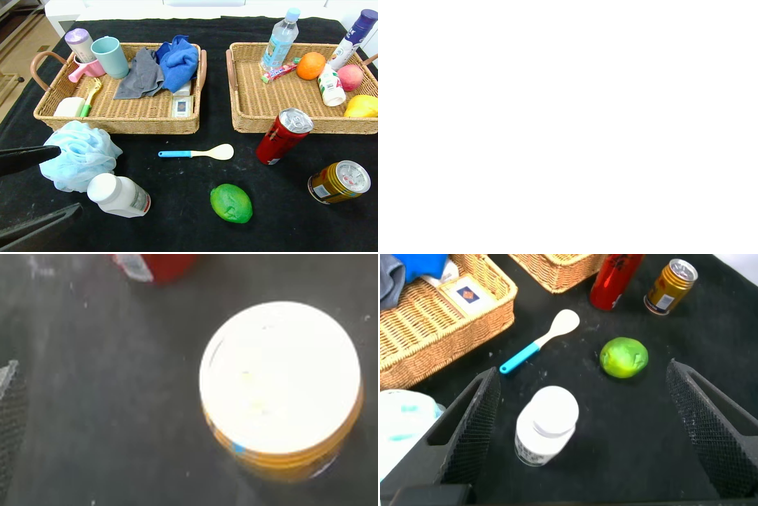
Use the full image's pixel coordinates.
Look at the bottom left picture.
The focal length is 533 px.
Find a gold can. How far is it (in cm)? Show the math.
Position in the image: (282, 385)
Opposite edges: (234, 456), (328, 315)
Apparent size = sqrt((328 - 234)^2 + (456 - 315)^2) = 169 px
Actual size ≈ 6.4 cm
Distance from the camera = focal length * actual size / apparent size = 533 * 6.4 / 169 = 20.2 cm
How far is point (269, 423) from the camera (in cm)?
19.7
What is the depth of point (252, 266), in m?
0.309
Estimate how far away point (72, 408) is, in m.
0.315
